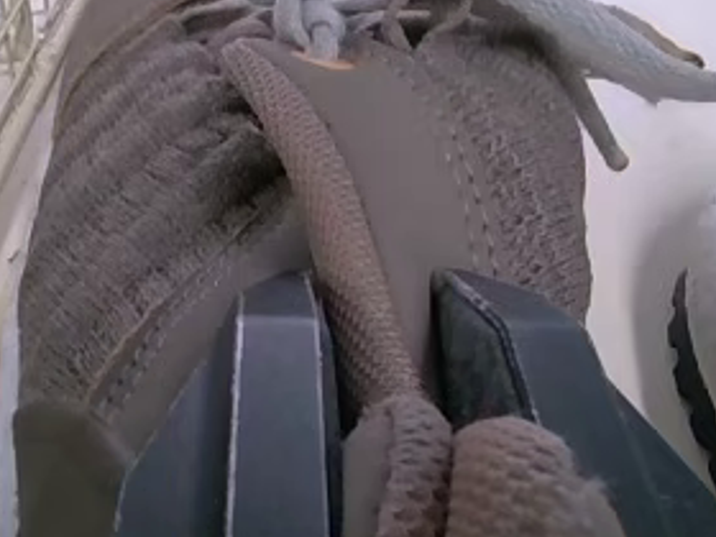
Camera-to-spot at (328, 154) range? [centimeters] Digits only.
10.2
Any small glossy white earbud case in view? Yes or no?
No
How far is the spot at (241, 430) located from the large taupe shoe at pixel (300, 167)? [centimeters] Digits only.
3.8
